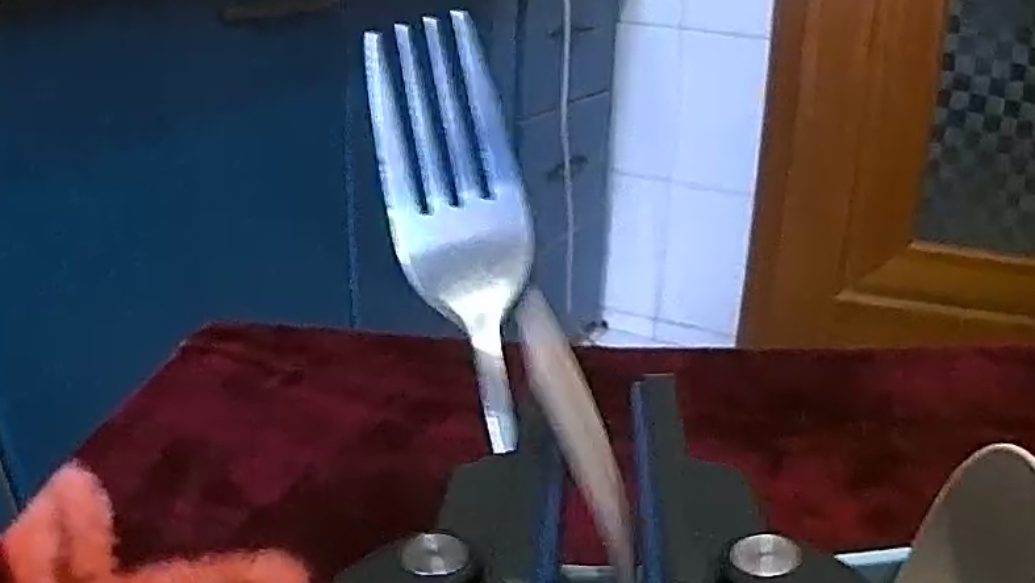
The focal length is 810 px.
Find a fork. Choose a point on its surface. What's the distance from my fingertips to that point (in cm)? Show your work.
Where the fingertips would meet: at (607, 395), depth ≈ 13.1 cm
Fork: at (462, 225), depth ≈ 13.9 cm
Forward = object depth - fingertip depth = 13.9 - 13.1 = 0.8 cm
Right of the fingertips ≈ -2.5 cm
Down from the fingertips ≈ -2.8 cm
Straight-line distance = √(forward² + right² + down²) = √(0.8² + (-2.5)² + (-2.8)²) = 3.8 cm
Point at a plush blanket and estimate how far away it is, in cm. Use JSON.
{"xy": [271, 457], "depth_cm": 30.3}
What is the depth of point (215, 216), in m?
0.680
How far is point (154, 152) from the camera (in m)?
0.600
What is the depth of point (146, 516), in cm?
25.3
